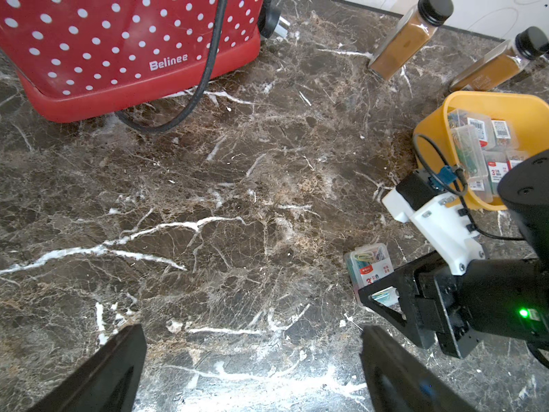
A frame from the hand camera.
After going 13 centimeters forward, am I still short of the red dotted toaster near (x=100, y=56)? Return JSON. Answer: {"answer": true}
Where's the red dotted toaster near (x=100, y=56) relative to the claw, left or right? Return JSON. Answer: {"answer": "left"}
